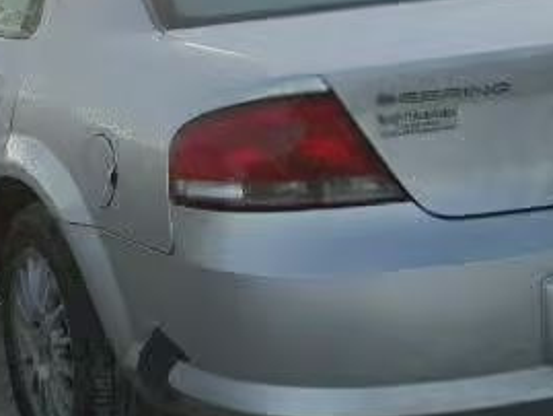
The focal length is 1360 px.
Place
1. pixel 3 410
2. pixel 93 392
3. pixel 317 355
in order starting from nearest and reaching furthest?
pixel 317 355 < pixel 93 392 < pixel 3 410

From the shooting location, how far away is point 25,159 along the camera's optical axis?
3308 millimetres

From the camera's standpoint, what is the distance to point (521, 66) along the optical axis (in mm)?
2694

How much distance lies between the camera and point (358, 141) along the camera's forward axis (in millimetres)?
2620

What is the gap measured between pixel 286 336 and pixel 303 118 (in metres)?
0.42

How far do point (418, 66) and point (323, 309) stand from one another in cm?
52

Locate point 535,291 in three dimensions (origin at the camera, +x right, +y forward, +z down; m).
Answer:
(0.50, 2.63, 0.16)

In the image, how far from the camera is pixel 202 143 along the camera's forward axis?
8.83 feet

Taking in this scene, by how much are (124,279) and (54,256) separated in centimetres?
35

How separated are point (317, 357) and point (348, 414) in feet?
0.41

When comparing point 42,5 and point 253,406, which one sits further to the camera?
point 42,5

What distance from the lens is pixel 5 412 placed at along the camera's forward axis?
3.91 meters

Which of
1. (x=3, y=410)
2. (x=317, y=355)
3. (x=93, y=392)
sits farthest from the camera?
(x=3, y=410)

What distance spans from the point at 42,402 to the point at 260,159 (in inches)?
47.8

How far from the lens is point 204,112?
270 centimetres

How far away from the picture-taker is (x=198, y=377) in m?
2.79

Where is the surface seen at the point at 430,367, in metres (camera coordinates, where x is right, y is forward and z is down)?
(0.30, 2.62, 0.31)

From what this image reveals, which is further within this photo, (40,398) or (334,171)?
(40,398)

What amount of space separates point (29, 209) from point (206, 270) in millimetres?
866

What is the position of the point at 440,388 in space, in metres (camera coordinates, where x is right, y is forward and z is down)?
(0.32, 2.63, 0.35)

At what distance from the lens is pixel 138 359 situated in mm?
2927

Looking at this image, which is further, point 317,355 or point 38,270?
point 38,270

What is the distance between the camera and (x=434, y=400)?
2.63 m
